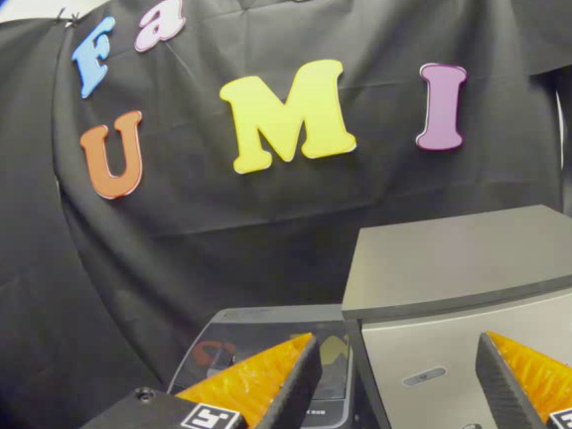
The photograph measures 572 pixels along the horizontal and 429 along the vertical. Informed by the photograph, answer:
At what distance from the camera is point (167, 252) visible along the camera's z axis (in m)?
0.617

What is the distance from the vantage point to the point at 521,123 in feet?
1.505

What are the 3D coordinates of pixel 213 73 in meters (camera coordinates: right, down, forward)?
(-0.158, -0.284, 0.527)

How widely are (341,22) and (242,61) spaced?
18.9 cm

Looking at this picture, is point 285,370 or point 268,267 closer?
point 285,370

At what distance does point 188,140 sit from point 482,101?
555 mm

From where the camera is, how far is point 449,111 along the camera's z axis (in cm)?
48.6

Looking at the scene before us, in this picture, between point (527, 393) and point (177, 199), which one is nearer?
point (527, 393)

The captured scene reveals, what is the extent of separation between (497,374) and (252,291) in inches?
21.74

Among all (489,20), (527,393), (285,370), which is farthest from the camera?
(489,20)

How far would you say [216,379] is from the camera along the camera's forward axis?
11.4 centimetres

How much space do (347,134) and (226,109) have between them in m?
0.226

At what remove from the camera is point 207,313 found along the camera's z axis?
63.3cm

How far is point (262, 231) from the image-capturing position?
0.590m

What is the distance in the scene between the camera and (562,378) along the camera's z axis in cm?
6.9

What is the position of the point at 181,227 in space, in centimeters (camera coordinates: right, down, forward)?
(-21.4, 2.9, 61.3)

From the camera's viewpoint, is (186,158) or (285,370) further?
(186,158)

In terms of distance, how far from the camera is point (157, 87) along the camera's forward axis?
54.2cm

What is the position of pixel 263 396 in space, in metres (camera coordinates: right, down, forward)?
(-0.015, 0.076, 0.101)

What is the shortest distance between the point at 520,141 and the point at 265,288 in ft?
1.952

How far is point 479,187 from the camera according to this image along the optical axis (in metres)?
0.509

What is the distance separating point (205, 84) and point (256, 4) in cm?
19.5

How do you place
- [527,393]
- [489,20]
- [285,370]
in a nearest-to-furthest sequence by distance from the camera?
[527,393] < [285,370] < [489,20]
